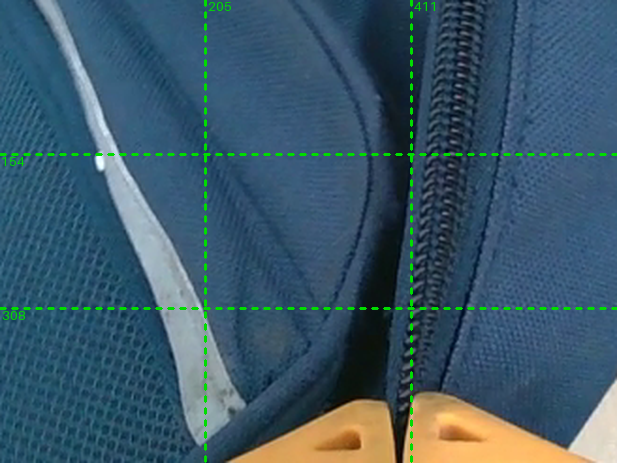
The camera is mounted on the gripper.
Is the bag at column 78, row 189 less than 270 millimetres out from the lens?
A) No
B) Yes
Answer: B
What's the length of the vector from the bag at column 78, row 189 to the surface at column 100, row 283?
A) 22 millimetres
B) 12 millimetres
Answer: A
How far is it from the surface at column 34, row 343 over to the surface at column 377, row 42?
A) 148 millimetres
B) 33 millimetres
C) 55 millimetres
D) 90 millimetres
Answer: D
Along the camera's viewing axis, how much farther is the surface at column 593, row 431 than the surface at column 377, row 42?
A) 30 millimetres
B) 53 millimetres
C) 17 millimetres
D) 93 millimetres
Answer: A
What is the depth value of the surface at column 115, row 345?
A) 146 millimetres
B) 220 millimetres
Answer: A
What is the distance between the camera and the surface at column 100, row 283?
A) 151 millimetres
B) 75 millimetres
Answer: A
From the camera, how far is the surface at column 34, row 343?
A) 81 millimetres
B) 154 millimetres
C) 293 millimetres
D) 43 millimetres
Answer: B
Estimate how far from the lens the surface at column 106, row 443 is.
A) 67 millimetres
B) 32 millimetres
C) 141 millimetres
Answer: C
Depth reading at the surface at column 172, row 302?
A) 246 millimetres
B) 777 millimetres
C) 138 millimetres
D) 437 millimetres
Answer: C
